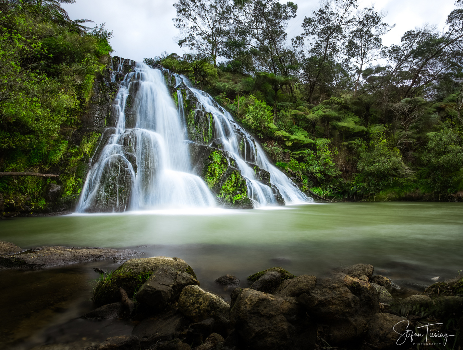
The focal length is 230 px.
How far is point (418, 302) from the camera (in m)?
1.90
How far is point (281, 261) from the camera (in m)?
3.57
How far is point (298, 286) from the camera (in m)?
2.07
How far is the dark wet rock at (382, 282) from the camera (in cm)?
263.3
